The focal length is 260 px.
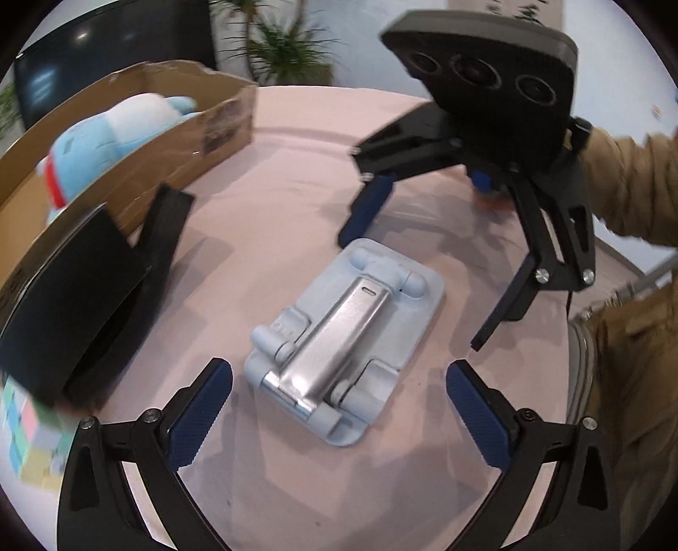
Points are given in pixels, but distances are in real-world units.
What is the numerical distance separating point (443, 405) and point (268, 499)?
103mm

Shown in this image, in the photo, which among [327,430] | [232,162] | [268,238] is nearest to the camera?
[327,430]

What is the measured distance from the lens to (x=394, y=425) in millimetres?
118

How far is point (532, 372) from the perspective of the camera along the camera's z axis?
13.4 cm

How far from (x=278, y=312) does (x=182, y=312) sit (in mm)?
64

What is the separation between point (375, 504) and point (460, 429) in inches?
2.37

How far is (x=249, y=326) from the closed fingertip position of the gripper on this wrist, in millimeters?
53

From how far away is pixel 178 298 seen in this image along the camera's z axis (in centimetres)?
15.3

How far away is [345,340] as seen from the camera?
128 mm

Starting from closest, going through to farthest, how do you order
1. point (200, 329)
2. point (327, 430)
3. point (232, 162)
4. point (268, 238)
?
point (327, 430), point (200, 329), point (268, 238), point (232, 162)

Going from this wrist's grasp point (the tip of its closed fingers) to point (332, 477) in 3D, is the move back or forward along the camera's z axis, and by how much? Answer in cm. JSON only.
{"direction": "back", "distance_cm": 3.0}

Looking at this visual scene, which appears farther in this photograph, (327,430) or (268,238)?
(268,238)

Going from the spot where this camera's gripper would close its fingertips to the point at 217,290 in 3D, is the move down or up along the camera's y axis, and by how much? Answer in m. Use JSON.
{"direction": "up", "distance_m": 0.029}

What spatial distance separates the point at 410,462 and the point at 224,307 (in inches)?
5.40

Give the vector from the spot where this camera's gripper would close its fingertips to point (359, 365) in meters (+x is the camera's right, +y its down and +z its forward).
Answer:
(0.012, 0.008, 0.001)

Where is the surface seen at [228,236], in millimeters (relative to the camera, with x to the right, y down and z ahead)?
(-83, -36, 189)

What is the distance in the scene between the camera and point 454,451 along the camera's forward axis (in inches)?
4.27

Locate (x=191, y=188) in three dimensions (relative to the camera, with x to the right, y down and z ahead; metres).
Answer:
(-0.148, -0.096, 0.229)

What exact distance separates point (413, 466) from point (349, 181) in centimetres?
23.6

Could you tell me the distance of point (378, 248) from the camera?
178mm

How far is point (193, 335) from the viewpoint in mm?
138

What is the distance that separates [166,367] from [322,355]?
0.305 feet

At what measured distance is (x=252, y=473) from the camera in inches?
3.87

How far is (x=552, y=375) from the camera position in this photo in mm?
131

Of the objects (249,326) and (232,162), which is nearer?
(249,326)

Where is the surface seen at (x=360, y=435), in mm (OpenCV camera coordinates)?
(11, 74, 112)

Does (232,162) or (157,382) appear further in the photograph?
(232,162)
